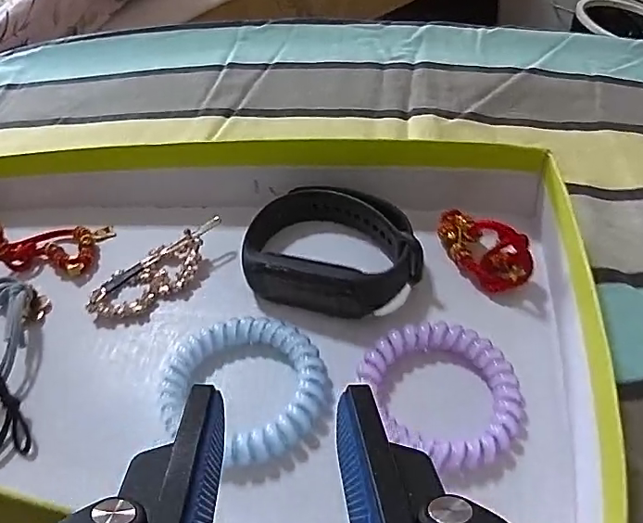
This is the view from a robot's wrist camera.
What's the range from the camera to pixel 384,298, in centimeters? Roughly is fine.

About 19 cm

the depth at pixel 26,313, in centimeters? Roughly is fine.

About 21 cm

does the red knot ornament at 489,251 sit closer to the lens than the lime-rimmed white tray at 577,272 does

No

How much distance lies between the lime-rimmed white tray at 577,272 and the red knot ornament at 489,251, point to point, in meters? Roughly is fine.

About 0.04 m

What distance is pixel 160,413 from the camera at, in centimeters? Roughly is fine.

About 18 cm

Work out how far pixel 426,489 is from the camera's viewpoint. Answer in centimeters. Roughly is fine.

About 9 cm

